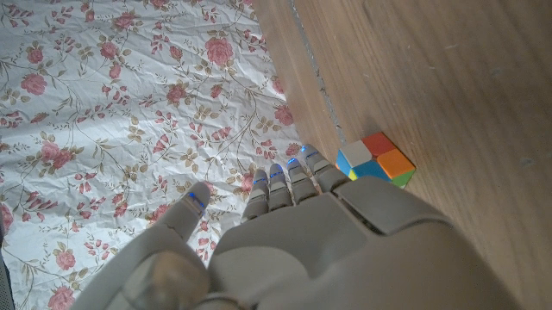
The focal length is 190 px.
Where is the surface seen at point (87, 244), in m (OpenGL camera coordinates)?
(-0.462, -0.197, -0.485)

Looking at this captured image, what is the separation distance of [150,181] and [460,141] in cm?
59.3

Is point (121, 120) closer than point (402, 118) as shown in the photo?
No

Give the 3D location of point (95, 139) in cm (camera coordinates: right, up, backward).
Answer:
(-49.2, 5.0, -53.8)

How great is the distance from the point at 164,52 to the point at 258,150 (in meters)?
0.39

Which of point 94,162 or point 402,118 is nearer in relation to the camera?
point 402,118

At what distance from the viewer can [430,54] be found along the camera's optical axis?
0.13 m

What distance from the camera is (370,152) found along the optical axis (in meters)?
0.19

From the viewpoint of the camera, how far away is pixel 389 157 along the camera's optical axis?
0.588 ft

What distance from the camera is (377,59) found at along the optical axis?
6.79 inches

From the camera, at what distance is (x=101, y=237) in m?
0.48

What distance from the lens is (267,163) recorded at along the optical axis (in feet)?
1.72

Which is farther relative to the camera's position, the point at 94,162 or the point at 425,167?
the point at 94,162

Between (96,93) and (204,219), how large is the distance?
47.3 cm

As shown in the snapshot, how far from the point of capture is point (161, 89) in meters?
0.57

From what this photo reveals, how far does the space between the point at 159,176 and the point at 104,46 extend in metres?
0.40

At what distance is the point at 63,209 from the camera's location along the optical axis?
0.49 meters

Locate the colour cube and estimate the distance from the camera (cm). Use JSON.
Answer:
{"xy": [376, 158], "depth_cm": 18.1}
